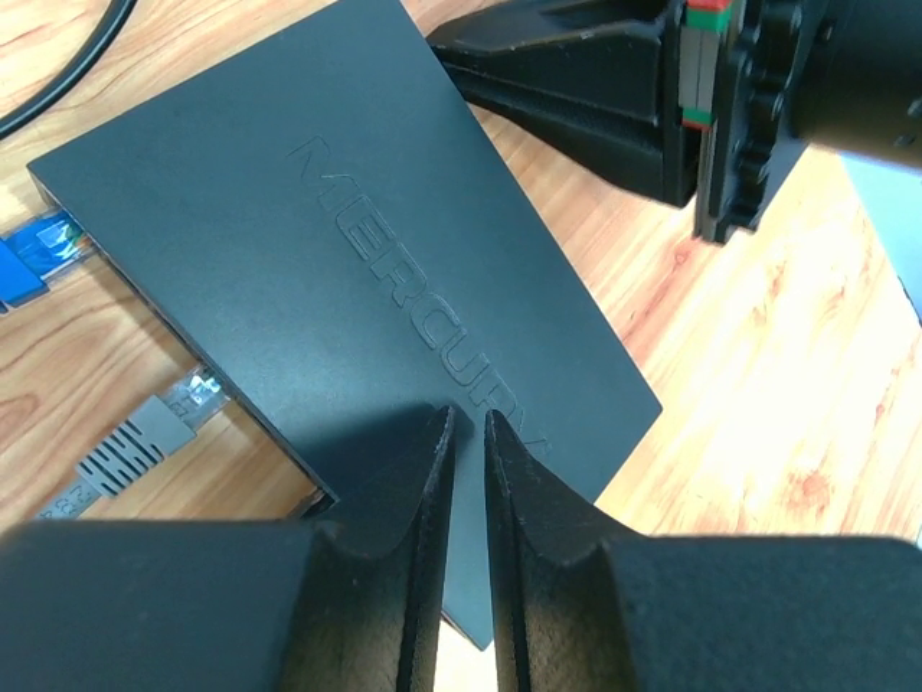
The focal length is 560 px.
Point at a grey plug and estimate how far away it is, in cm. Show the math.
Location: (136, 440)
Opposite edges: (113, 430), (145, 473)
Span in pixels = √((145 − 113)² + (473 − 430)²) = 54 px
Actual span ≈ 1.2 cm
Distance from the camera = focal length × actual span / span in pixels = 560 × 1.2 / 54 = 12.4 cm
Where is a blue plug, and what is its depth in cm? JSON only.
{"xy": [26, 263], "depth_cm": 11.7}
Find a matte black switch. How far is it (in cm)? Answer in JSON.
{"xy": [359, 289], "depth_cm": 14.0}
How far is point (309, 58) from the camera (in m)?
0.137
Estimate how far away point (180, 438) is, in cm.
12.6
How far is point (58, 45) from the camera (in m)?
0.132
